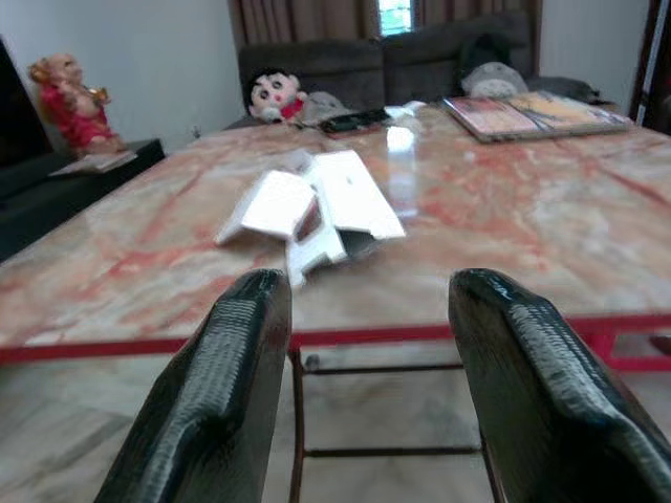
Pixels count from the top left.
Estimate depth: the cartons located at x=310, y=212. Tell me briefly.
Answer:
Depth: 18.1 in.
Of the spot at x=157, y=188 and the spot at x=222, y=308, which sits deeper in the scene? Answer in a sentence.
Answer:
That's the spot at x=157, y=188.
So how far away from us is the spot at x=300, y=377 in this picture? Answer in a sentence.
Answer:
I'd estimate 35.5 in.
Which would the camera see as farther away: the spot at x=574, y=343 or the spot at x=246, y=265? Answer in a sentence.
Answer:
The spot at x=246, y=265 is farther.
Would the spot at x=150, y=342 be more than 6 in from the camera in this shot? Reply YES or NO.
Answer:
YES
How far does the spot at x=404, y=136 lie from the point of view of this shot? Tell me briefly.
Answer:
Depth: 32.1 in.
